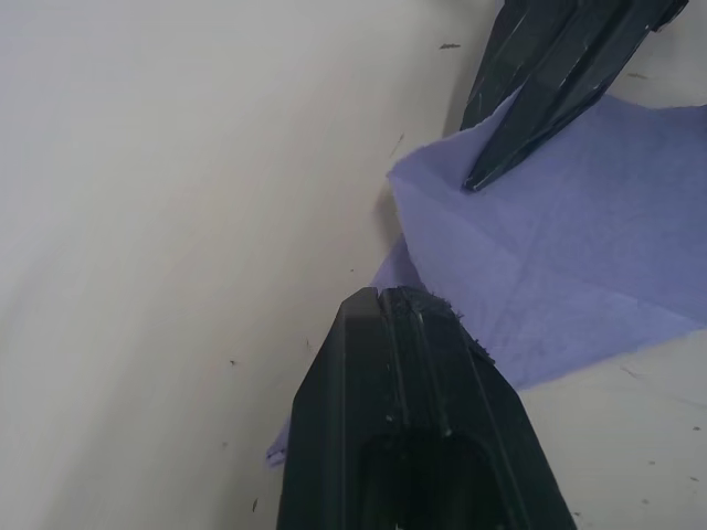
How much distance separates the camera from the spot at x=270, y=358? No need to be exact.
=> It's roughly 10 centimetres from the lens.
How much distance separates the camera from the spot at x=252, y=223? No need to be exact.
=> It's roughly 12 centimetres from the lens.
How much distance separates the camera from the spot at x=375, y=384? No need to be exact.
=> It's roughly 6 centimetres from the lens.
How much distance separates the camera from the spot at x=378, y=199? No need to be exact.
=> It's roughly 12 centimetres from the lens.
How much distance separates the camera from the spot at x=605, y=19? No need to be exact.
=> It's roughly 10 centimetres from the lens.
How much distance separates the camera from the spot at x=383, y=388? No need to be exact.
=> It's roughly 6 centimetres from the lens.
